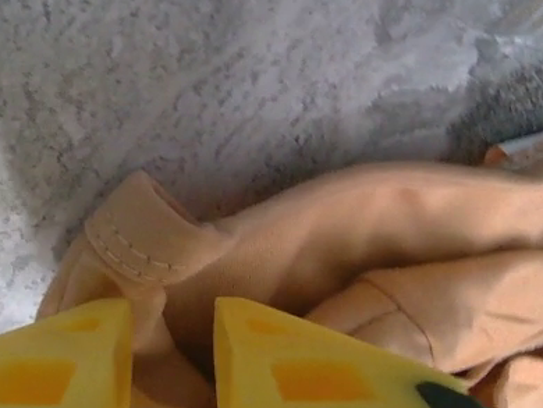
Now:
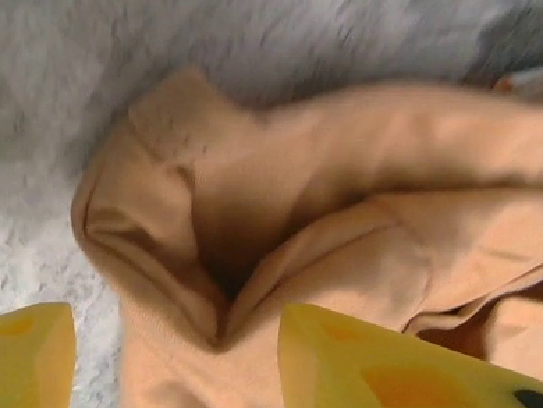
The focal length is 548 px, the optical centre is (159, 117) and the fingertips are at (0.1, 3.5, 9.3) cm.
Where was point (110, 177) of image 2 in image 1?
[75, 294]
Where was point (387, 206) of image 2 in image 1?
[379, 286]
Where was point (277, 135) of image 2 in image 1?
[248, 233]
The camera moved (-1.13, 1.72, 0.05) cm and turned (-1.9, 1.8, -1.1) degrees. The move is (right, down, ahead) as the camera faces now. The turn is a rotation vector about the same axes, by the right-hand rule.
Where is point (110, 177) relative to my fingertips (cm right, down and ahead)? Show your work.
Match in image 1: (75, 294)
Lens distortion: small
Without the rotation = (75, 294) rotated by (1.9, -1.8, 1.1) degrees = (55, 273)
Shift in y = 273 − 177 = 96 px
Pixels from centre = 273 − 117 = 156 px
Depth = (focal length × move down − pixels from centre × move ahead) ÷ shift = (548 × 1.72 − 156 × 0.05) ÷ 96 = (942.56 − 7.8) ÷ 96 = 934.76 ÷ 96 = 9.7 cm
Right of the camera = (x − centre x) × depth ÷ focal length = (110 − 159) × 9.7 ÷ 548 = -0.9 cm
Down from the camera = (y − centre y) × depth ÷ focal length = (177 − 117) × 9.7 ÷ 548 = 1.1 cm
Offset = (right, down, depth) − fingertips = (-0.9, 1.1, 9.7) − (0.1, 3.5, 9.3) = (-1.0, -2.4, 0.4) cm
Would the fingertips close on that exact spot? no
